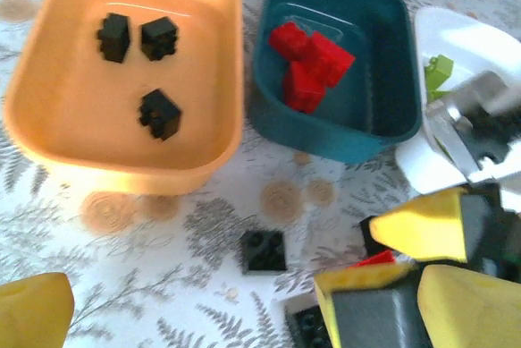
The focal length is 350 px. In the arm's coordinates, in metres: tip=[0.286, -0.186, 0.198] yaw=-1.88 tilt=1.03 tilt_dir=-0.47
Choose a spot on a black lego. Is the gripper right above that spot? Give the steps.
Black lego: pixel (264, 250)
Spot straight below the gripper: (178, 340)
Error right in the image ≈ 0.058 m
Error up in the image ≈ 0.061 m
Image right, in the arm's axes = (cos(yaw), sin(yaw)) = (cos(-1.88), sin(-1.88)) = (-0.304, -0.953)
Image up, in the arm's axes = (-sin(yaw), cos(yaw)) = (0.953, -0.304)
Move = error right · image right + error up · image up = 0.058 · (-0.304, -0.953) + 0.061 · (0.953, -0.304) = (0.041, -0.074) m
New position = tip + move = (0.286, -0.186) + (0.041, -0.074) = (0.327, -0.260) m
Distance to move = √(0.041² + (-0.074)²) = 0.085 m
Lined up (within 0.02 m)? 0.085 ≥ 0.02, so no
